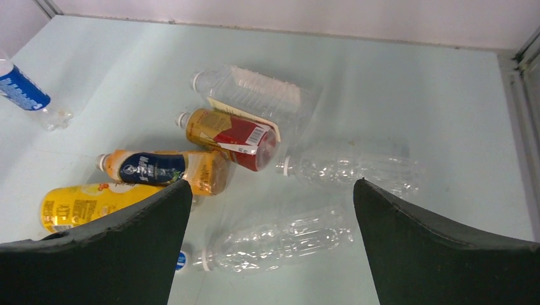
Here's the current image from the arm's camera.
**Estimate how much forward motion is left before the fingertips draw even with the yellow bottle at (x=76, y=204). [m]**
Estimated 0.110 metres.

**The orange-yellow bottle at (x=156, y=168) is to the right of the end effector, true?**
no

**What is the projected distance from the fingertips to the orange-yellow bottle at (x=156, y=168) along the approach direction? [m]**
Approx. 0.164 metres.

